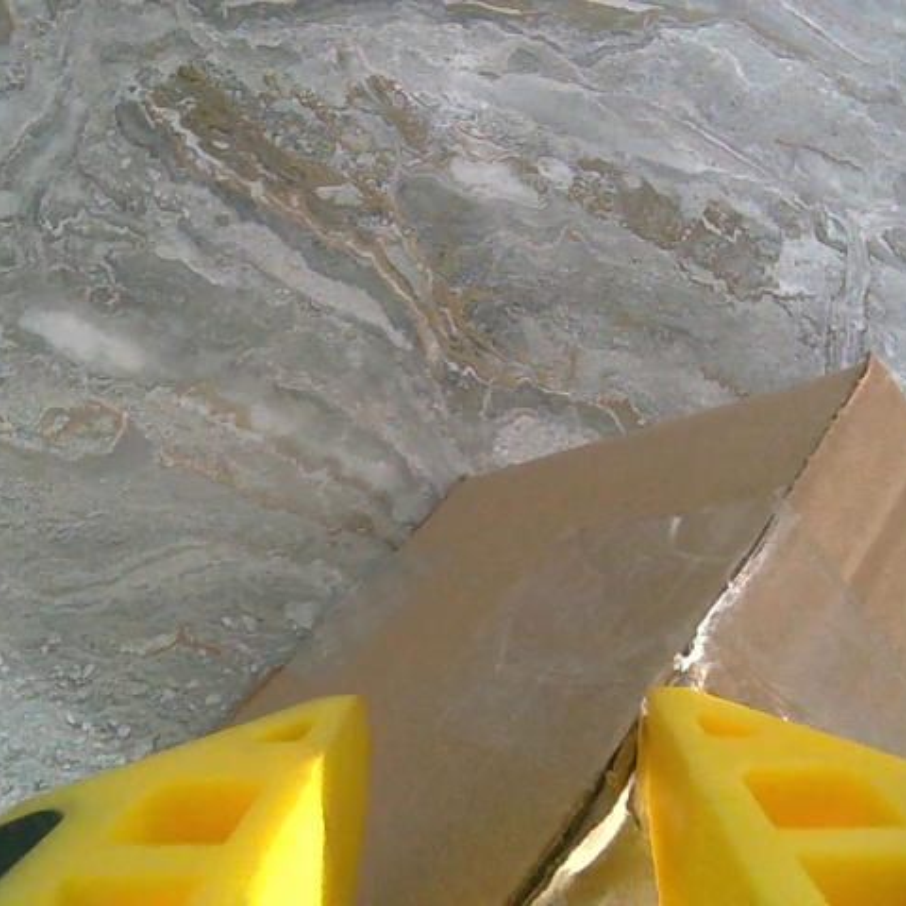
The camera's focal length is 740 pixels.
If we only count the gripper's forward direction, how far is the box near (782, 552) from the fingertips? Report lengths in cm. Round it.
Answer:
The box near (782, 552) is 2 cm ahead.
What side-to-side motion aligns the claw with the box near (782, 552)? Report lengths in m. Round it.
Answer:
0.04 m to the right, more or less.
